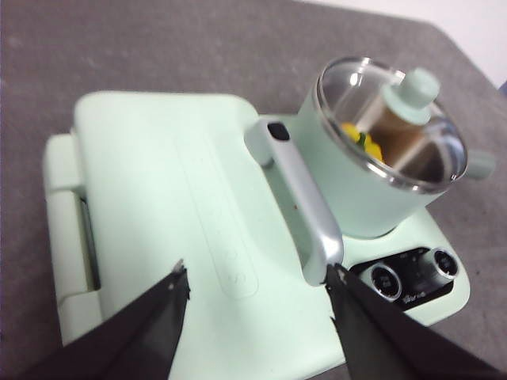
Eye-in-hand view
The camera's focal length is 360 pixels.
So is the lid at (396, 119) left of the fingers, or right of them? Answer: right
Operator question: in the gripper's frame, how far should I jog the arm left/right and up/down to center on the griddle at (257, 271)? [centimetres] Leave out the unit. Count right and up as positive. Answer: (-0.2, -7.2)
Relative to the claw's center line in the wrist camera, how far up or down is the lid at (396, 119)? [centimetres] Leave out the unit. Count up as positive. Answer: 1.8
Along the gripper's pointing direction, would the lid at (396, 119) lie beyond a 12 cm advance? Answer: yes
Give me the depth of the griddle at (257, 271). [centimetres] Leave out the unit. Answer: 25.4
